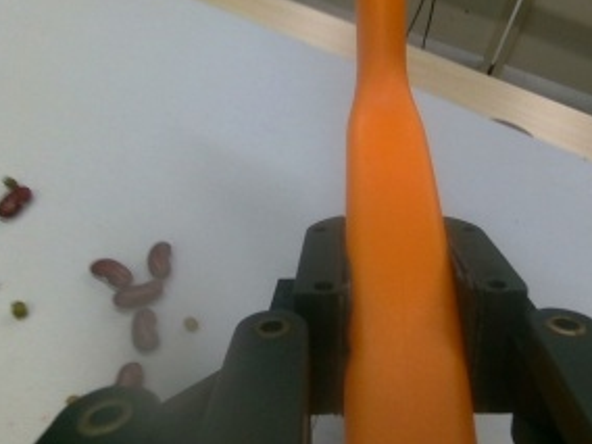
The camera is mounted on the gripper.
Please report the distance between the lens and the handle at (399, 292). Around 8.0 cm
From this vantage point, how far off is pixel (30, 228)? Around 18.8 cm
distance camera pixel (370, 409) Around 7.0 cm
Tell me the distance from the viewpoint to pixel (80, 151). Around 22.1 cm
